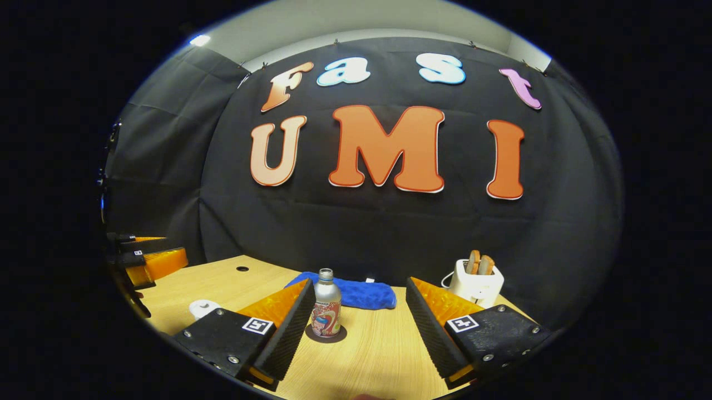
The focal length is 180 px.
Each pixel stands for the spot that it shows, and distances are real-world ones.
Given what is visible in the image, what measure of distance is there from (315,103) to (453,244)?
2.678ft

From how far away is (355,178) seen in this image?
56.7 centimetres

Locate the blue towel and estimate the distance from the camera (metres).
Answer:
(356,293), 0.445 metres

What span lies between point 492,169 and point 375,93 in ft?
1.80

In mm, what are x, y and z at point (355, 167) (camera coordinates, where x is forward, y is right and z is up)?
(570, -7, 137)

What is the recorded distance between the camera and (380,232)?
56.1 cm

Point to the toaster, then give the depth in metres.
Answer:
(474,282), 0.289 metres

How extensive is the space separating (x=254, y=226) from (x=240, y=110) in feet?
2.37

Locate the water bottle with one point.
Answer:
[326, 304]

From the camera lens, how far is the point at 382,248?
1.825 ft

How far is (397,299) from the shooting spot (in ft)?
1.48

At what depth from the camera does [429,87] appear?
53.5 cm

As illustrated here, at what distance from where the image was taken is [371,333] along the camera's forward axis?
29.3cm

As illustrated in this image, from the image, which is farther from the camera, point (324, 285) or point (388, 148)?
point (388, 148)

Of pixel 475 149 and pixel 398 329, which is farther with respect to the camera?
pixel 475 149

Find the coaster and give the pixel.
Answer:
(327,339)

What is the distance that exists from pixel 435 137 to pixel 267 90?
37.29 inches

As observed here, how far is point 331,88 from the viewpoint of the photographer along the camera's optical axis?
629 millimetres

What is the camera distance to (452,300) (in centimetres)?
9.3

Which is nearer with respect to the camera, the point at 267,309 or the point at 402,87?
the point at 267,309

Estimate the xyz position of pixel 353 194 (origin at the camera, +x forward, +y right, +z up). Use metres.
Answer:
(0.579, -0.015, 0.038)
